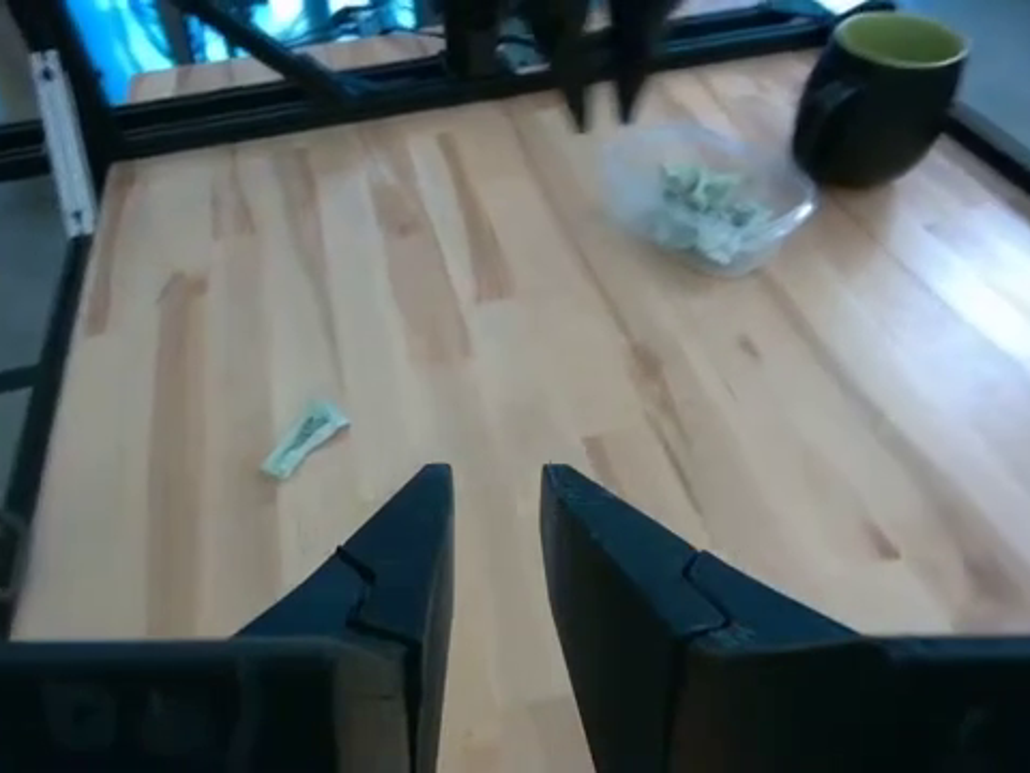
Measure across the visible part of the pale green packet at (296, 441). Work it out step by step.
Actual span: about 5.8 cm
Edge pixels: (263, 472), (335, 407)
Apparent span = sqrt((335 - 263)^2 + (472 - 407)^2) = 97 px
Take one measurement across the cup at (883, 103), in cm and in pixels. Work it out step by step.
Actual span: about 9.8 cm
Edge pixels: (810, 77), (942, 124)
Apparent span = sqrt((942 - 810)^2 + (124 - 77)^2) = 140 px
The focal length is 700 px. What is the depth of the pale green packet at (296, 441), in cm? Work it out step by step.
Distance = focal length * actual span / apparent span = 700 * 5.8 / 97 = 41.9 cm
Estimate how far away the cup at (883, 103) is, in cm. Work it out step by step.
Distance = focal length * actual span / apparent span = 700 * 9.8 / 140 = 49.0 cm
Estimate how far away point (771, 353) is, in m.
0.445
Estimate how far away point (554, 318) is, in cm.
47.8
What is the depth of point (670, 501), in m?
0.379
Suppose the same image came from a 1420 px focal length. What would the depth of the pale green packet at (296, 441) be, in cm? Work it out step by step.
Distance = focal length * actual span / apparent span = 1420 * 5.8 / 97 = 84.9 cm
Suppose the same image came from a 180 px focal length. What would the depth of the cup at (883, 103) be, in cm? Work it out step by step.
Distance = focal length * actual span / apparent span = 180 * 9.8 / 140 = 12.6 cm
